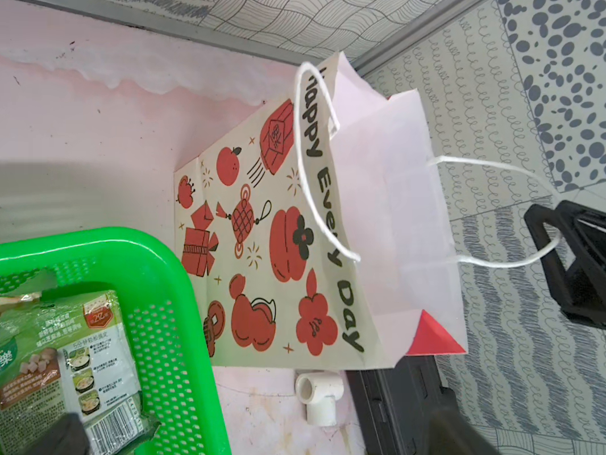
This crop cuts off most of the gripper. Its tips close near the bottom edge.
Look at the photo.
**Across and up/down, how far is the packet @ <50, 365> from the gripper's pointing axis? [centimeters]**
Left by 16.8 centimeters; down by 15.4 centimeters

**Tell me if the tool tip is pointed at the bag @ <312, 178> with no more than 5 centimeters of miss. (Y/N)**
Y

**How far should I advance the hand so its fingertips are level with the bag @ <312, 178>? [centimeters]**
About 17.8 centimeters

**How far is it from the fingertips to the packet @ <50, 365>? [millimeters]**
About 281 millimeters

